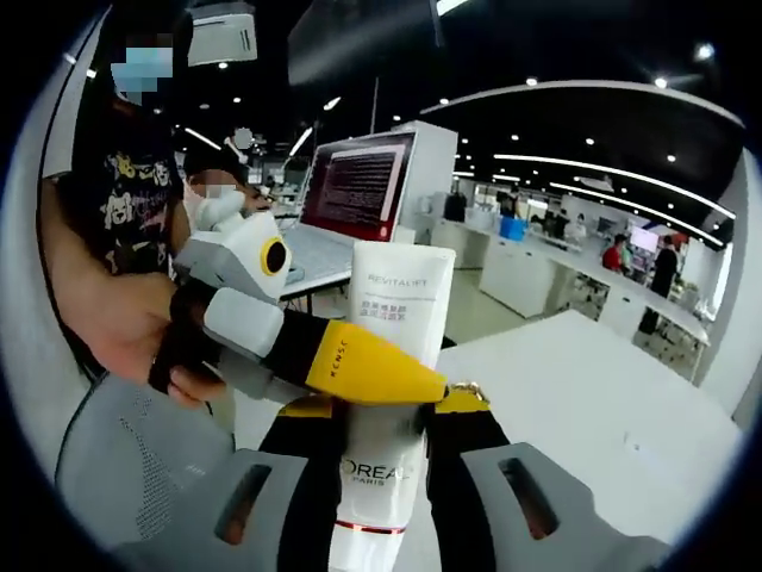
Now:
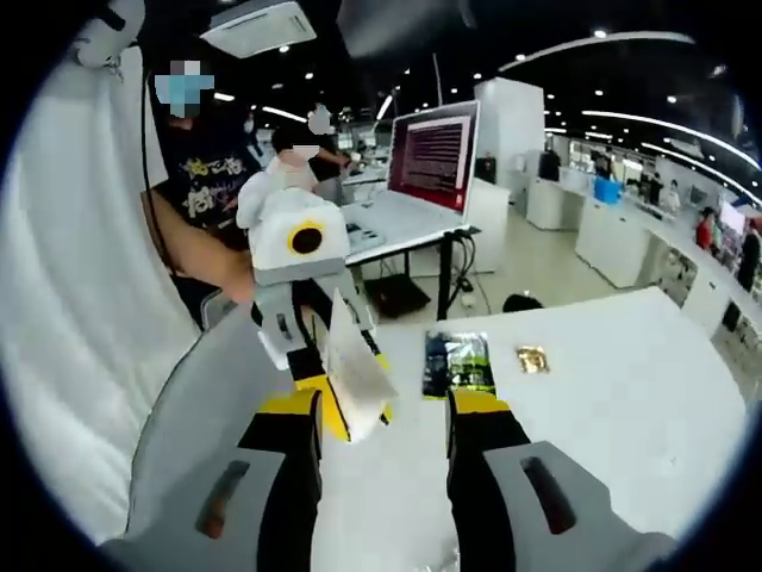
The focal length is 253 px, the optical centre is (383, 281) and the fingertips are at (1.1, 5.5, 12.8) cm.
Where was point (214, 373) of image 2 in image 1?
[109, 438]
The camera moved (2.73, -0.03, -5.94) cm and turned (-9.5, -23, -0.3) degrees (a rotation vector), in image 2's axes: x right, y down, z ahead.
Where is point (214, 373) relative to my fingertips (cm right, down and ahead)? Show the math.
In image 1: (109, 438)
Lens distortion: too large to triangulate
Depth by eye ≈ 24.5 cm
Right of the camera ≈ -20.7 cm
Down from the camera ≈ 11.3 cm
Offset = (right, down, depth) − fingertips = (-20.7, 11.3, 24.5) − (1.1, 5.5, 12.8) = (-21.8, 5.8, 11.7) cm
Between the fingers? no
